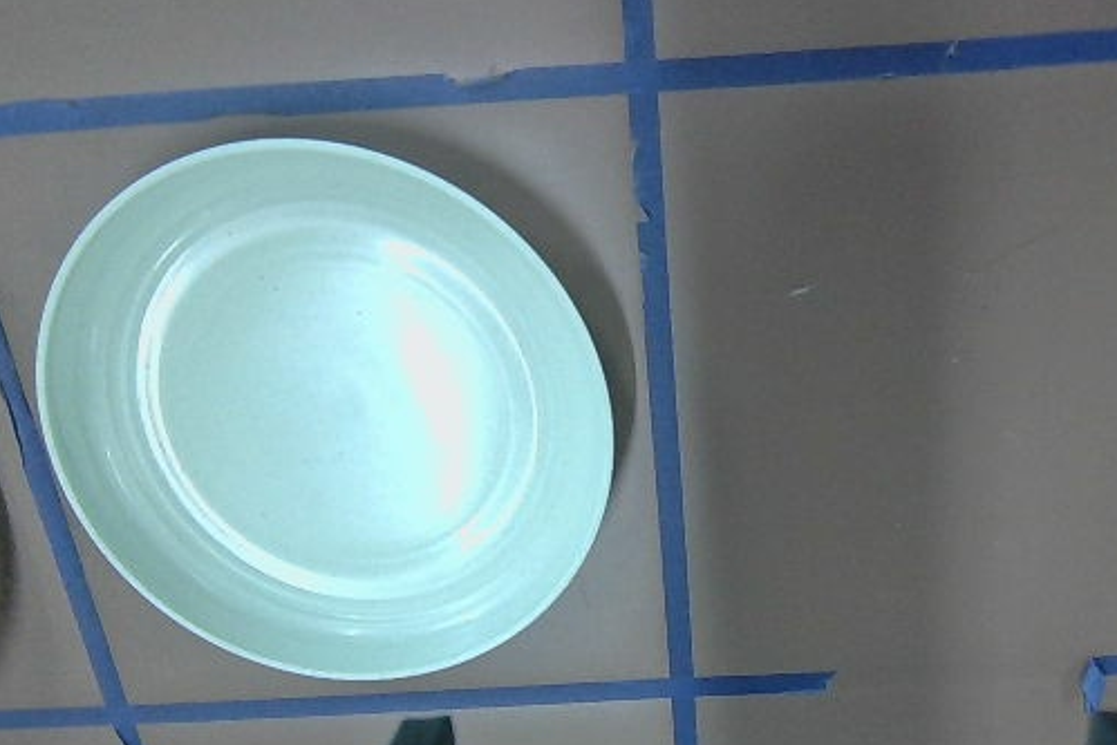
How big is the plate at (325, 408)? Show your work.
Actual size ≈ 19.6 cm
Edges: (77, 244), (572, 574)
Size in the image = √((572 − 77)² + (574 − 244)²) = 595 px
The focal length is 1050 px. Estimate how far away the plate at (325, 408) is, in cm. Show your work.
Depth = focal length × actual size ÷ size in the image = 1050 × 19.6 ÷ 595 = 34.6 cm
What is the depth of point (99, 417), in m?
0.370
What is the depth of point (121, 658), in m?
0.429
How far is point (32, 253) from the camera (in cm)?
36.2
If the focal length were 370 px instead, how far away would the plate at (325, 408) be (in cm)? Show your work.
Depth = focal length × actual size ÷ size in the image = 370 × 19.6 ÷ 595 = 12.2 cm
